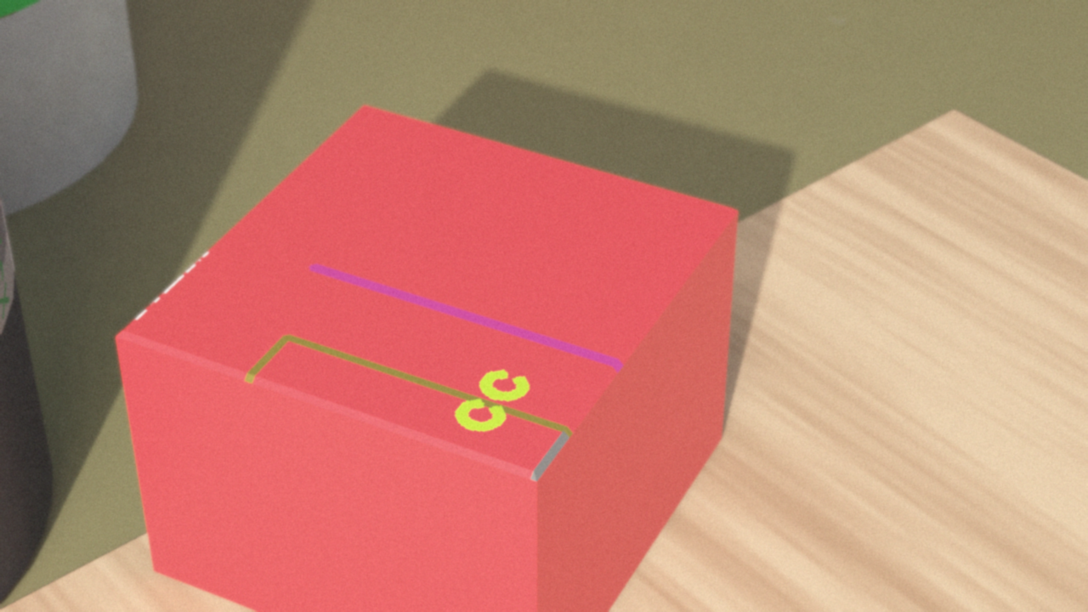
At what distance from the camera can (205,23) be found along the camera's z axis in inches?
17.42

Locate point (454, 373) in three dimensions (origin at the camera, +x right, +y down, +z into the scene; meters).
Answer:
(-0.012, 0.009, 0.274)

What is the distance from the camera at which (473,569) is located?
274 millimetres

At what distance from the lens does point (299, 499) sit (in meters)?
0.282

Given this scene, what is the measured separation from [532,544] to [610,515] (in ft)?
0.089

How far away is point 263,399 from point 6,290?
46 mm

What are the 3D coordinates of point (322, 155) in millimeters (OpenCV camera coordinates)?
(-34, -23, 315)

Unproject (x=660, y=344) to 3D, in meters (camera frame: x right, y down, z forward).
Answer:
(0.016, 0.005, 0.288)

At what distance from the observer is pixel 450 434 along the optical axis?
0.264 metres

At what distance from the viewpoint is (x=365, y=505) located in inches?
10.88

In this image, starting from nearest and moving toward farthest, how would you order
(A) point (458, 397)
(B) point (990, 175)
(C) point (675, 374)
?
(A) point (458, 397)
(C) point (675, 374)
(B) point (990, 175)

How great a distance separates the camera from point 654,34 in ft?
1.440

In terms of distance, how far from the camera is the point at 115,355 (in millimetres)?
353

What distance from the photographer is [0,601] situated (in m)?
0.305

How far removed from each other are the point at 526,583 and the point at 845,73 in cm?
18.9

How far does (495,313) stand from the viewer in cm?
28.4

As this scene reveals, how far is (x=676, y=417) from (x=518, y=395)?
0.043m

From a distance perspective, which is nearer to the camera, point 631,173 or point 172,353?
point 172,353

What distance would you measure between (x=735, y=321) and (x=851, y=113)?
0.076m

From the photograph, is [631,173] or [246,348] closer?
[246,348]

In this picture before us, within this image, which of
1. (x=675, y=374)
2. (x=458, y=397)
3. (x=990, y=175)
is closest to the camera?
(x=458, y=397)
